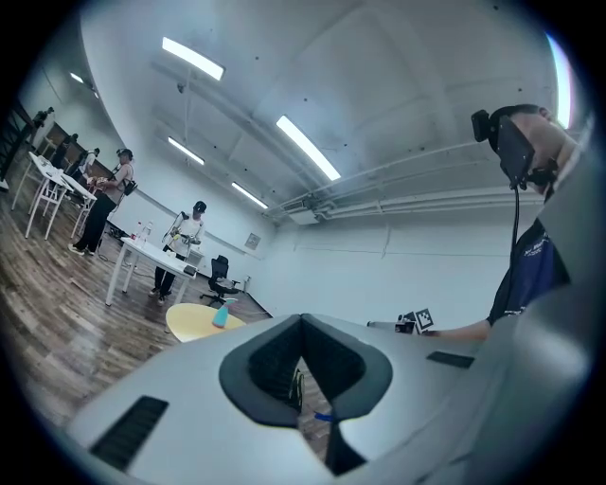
Prompt: What's the length of the vector from the point at x=254, y=303 to the bottle at x=220, y=315?
a) 23ft
b) 34ft
c) 10ft
d) 15ft
Response: d

Prompt: How far is the bottle at x=220, y=315 from me, looking through this camera?
a) 3ft
b) 2ft
Response: a

Prompt: how far away is the point at x=358, y=298 from the camera in this shot
a) 8ft
b) 15ft
c) 51ft
d) 28ft
Response: a

Prompt: Which is nearer to us in this shot, the point at x=406, y=206 or the point at x=306, y=240?
a) the point at x=406, y=206
b) the point at x=306, y=240
Response: a

Prompt: How far off is the point at x=254, y=303 from whoever took this picture?
a) 16ft
b) 27ft
Response: a

Prompt: i need the depth for the point at x=372, y=169
a) 24ft
b) 43ft
c) 13ft
d) 7ft
Response: d

Prompt: Can you estimate how far the point at x=306, y=240 is from the point at x=358, y=298?
a) 2ft
b) 4ft
c) 1ft
d) 9ft
Response: d

Prompt: For this image, determine the depth of the point at x=366, y=151.
a) 5ft
b) 9ft
Response: b

